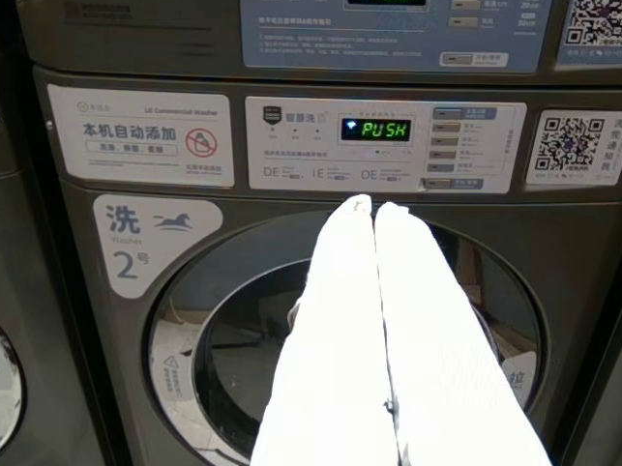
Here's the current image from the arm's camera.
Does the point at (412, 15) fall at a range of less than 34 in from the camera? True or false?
true
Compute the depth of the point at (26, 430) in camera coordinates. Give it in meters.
Looks like 0.96 m.
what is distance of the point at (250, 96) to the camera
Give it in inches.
Maybe 25 in.
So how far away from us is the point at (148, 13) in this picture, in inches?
It's roughly 23 in from the lens.
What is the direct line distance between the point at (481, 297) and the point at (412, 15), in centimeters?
Looks like 36 cm.
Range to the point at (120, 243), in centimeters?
Around 74 cm.
